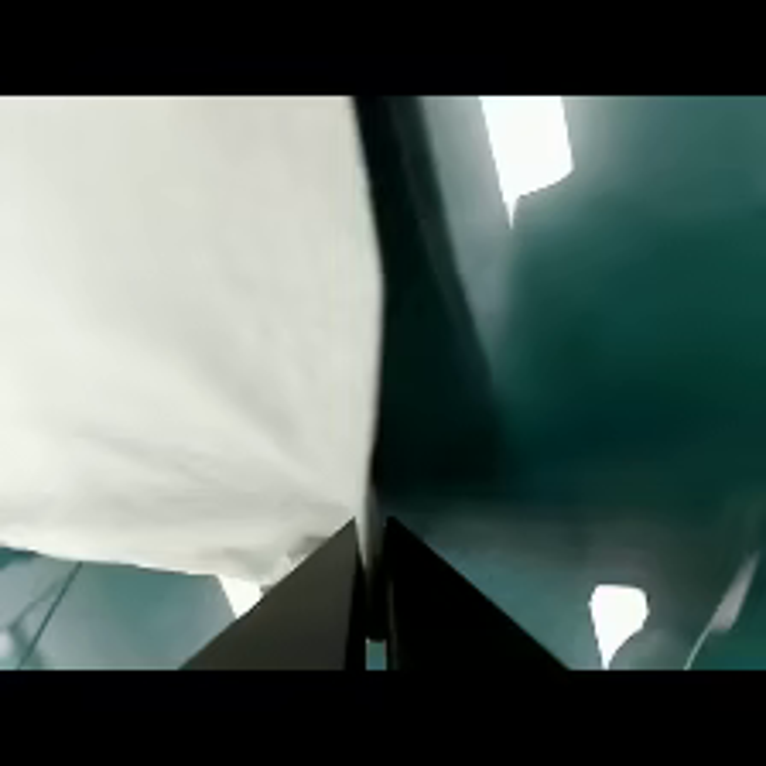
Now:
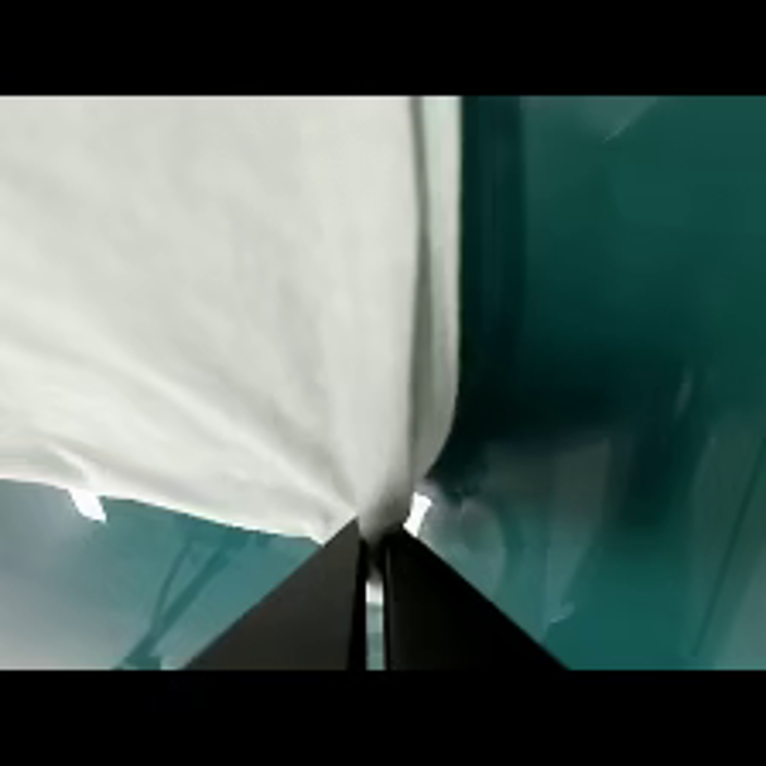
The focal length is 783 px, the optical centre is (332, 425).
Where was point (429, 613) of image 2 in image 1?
on the gripper
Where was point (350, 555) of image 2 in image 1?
on the gripper
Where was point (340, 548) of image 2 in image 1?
moved
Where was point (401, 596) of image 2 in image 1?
on the gripper
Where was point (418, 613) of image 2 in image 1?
on the gripper
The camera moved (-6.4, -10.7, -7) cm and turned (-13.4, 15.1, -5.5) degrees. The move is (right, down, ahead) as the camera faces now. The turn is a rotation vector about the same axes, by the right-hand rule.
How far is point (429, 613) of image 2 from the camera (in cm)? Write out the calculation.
Match in image 1: it moves with the camera, so can't triangulate
Depth ≈ 12.4 cm
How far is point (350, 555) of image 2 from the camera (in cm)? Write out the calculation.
Match in image 1: it moves with the camera, so can't triangulate
Depth ≈ 14.5 cm
